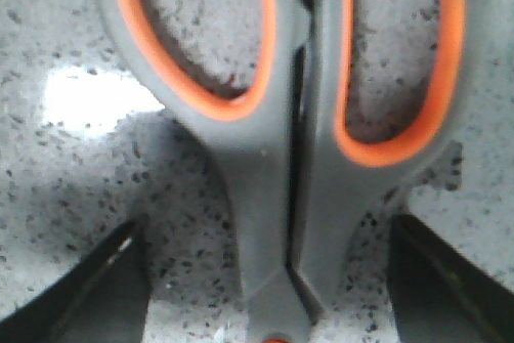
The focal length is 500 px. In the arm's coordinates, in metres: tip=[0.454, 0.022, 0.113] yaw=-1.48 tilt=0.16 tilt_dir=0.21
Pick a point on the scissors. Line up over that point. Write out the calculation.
Scissors: pixel (289, 180)
Where the gripper would land: (268, 254)
Error right in the picture ≈ 0.005 m
Error up in the picture ≈ 0.018 m
Picture right, in the arm's axes = (cos(yaw), sin(yaw)) = (cos(-1.48), sin(-1.48)) = (0.091, -0.996)
Picture up, in the arm's axes = (-sin(yaw), cos(yaw)) = (0.996, 0.091)
Move = error right × picture right + error up × picture up = 0.005 × (0.091, -0.996) + 0.018 × (0.996, 0.091) = (0.018, -0.003) m
Target = tip + move = (0.454, 0.022) + (0.018, -0.003) = (0.472, 0.019) m
Length of the move = √(0.018² + (-0.003)²) = 0.018 m
Lined up to begin with (within 0.02 m)? 0.018 < 0.02, so yes
